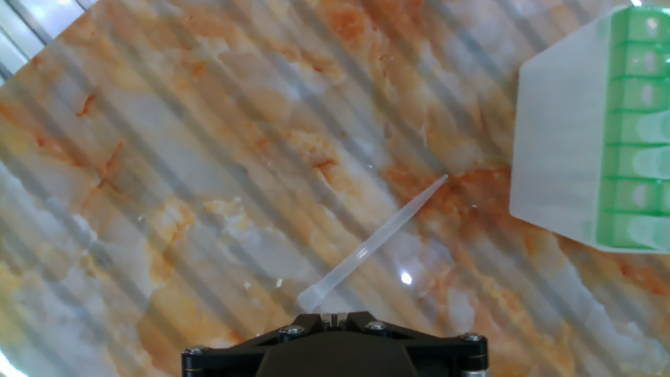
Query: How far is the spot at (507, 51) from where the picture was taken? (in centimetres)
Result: 36.8 cm
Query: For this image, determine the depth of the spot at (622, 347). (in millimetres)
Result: 385 mm
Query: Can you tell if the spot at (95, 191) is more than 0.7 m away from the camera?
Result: no
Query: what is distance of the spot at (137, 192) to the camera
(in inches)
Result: 14.3 in
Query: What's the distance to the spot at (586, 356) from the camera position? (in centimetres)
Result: 38.4 cm
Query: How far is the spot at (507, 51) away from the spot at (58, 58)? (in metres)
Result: 0.342 m
